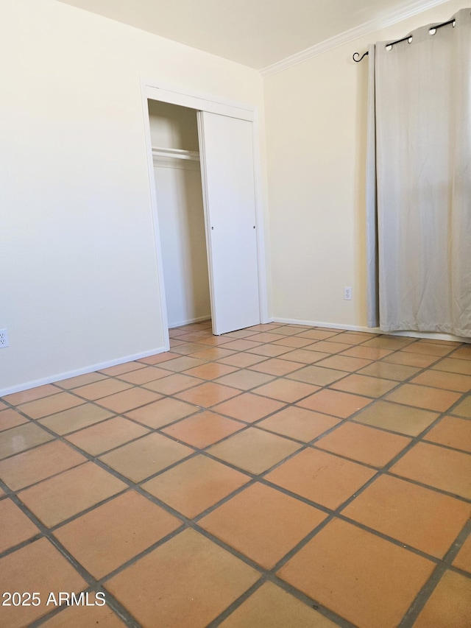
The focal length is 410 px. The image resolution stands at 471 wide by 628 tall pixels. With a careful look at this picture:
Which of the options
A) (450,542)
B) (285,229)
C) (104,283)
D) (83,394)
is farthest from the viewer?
(285,229)

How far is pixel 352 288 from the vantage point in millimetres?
3379

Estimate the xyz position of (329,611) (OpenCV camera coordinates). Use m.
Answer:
(0.20, 0.63, 0.86)

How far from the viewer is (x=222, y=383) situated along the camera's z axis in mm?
2318

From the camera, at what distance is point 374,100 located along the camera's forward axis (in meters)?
2.91

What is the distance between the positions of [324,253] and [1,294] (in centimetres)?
245

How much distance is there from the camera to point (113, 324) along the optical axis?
2824mm

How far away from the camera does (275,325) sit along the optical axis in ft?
12.6

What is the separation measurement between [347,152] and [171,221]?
174cm

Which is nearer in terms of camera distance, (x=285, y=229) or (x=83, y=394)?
(x=83, y=394)

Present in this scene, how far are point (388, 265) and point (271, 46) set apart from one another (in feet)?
6.39

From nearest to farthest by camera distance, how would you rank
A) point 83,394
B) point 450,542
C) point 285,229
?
point 450,542
point 83,394
point 285,229

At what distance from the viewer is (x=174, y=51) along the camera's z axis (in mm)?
3021

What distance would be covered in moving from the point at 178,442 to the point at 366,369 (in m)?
1.27

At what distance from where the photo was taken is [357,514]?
1.16 meters

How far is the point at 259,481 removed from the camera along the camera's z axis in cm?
136

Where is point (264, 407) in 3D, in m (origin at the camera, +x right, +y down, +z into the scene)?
(0.14, 0.45, 1.95)

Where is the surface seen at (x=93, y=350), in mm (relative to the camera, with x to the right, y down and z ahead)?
(-956, 247, 2732)

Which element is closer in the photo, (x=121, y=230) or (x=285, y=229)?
(x=121, y=230)

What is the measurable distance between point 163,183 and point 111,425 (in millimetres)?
2672

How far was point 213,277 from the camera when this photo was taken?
348 cm

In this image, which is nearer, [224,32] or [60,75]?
[60,75]

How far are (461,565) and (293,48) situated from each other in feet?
11.7
